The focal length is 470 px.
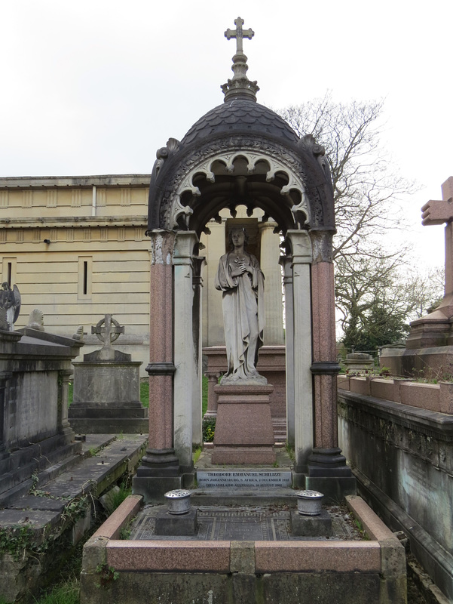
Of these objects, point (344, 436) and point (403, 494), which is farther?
point (344, 436)

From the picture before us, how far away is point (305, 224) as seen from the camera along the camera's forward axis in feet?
20.8

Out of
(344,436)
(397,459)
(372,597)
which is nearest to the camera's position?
(372,597)

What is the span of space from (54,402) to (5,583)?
4.02m

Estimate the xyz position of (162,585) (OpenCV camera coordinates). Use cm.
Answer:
(-54, 237, 397)

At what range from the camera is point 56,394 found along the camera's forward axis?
833 cm

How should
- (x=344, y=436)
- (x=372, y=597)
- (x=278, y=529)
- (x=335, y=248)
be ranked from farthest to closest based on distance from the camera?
1. (x=335, y=248)
2. (x=344, y=436)
3. (x=278, y=529)
4. (x=372, y=597)

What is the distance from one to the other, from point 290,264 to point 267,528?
411 cm

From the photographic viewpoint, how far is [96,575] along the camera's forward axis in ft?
13.0

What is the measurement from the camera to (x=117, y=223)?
23219mm

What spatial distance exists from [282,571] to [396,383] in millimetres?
2844

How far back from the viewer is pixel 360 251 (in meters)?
19.6

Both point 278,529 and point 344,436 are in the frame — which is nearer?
point 278,529

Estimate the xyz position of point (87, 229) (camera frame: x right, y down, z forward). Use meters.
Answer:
(-6.94, -3.60, 23.72)

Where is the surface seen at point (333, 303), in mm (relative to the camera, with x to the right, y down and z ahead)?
(1382, 15, 6125)

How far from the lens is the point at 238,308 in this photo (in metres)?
7.23

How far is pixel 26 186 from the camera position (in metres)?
25.0

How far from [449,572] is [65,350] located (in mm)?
6607

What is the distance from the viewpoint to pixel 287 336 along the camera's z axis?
7.68 metres

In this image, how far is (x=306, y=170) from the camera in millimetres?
6219

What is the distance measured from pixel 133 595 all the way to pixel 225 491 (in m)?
1.94

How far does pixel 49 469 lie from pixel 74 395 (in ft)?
18.0

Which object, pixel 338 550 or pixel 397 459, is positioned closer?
pixel 338 550
